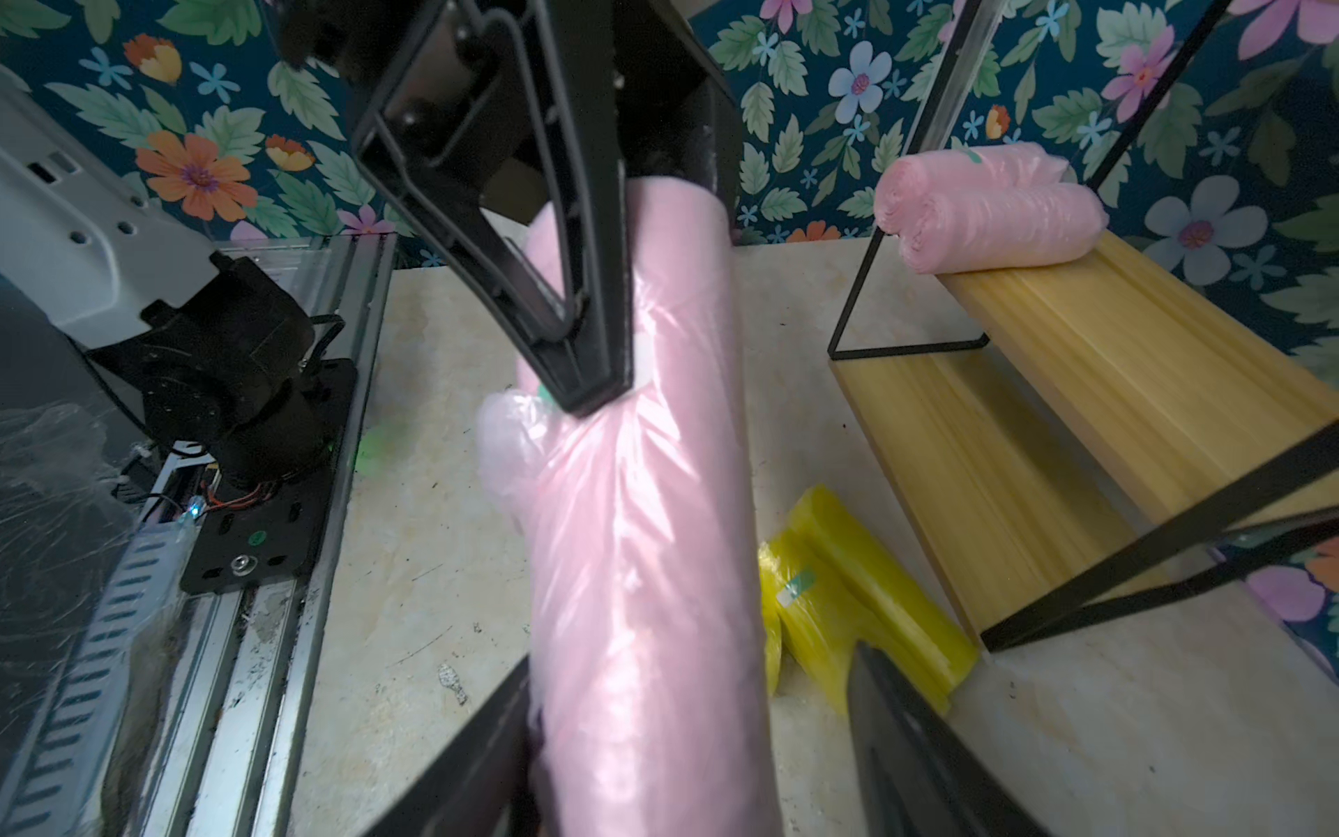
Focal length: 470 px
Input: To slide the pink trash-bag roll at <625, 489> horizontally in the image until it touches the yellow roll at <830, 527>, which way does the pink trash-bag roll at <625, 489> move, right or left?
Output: right
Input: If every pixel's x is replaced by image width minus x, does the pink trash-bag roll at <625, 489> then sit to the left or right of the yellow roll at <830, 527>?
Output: right
